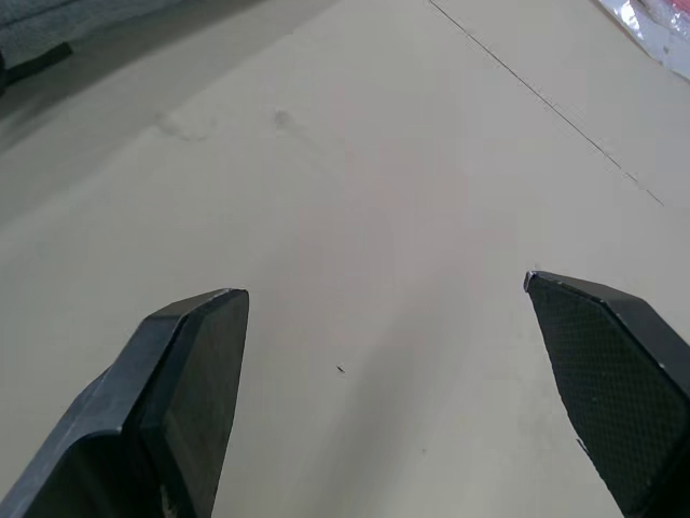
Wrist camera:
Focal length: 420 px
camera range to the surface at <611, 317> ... 69mm
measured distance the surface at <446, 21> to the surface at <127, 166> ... 215mm
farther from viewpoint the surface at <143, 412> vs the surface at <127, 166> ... the surface at <127, 166>
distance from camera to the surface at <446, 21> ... 270mm
